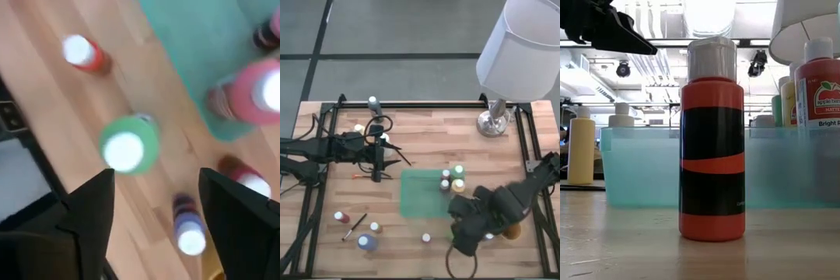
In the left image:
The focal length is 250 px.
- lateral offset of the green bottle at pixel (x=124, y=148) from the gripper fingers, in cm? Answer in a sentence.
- Measured sideways from the fingers, the position of the green bottle at pixel (x=124, y=148) is 2.1 cm to the left.
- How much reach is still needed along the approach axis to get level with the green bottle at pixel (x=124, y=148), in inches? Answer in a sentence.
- Moving straight along its axis, the tool tip reaches the level of the green bottle at pixel (x=124, y=148) after 2.9 in.
